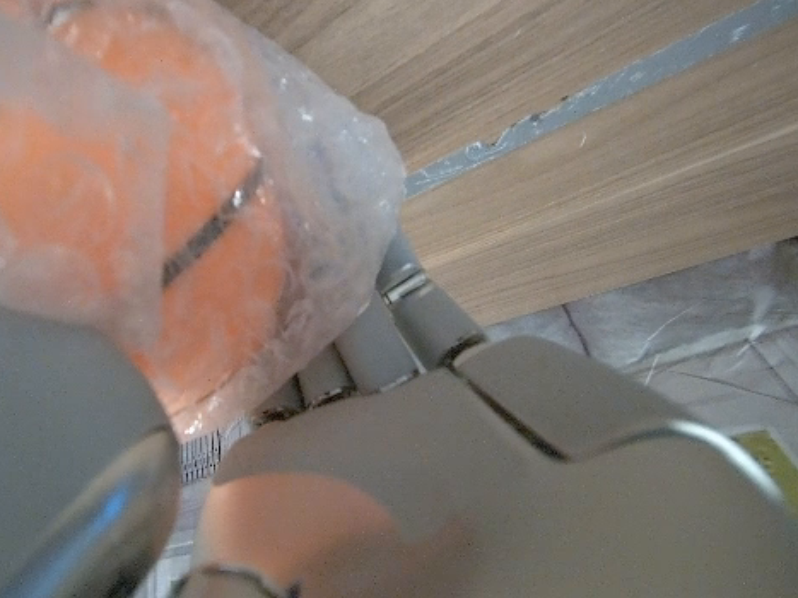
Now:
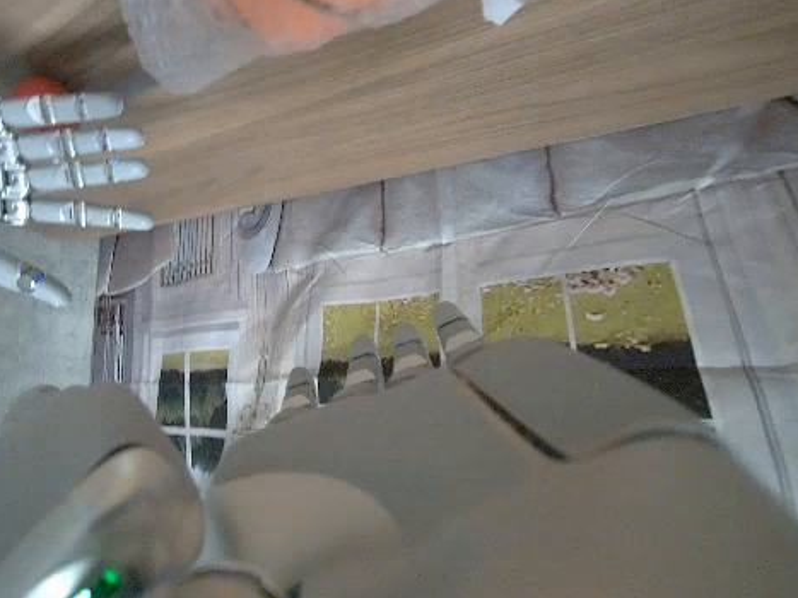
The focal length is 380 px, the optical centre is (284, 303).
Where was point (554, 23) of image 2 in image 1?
[559, 221]
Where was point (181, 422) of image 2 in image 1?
out of view
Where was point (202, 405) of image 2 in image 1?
out of view
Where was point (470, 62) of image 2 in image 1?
[479, 259]
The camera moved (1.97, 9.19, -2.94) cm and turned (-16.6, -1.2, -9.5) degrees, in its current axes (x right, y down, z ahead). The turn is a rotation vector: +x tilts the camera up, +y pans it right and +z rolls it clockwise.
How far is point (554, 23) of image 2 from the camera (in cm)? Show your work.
Same point in image 1: (559, 221)
Lens distortion: small, but non-square pixels can throw off triangulation
Depth by eye ≈ 27.7 cm
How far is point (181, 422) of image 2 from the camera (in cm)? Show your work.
Same point in image 1: out of view, so can't triangulate
Depth by eye ≈ 64.5 cm
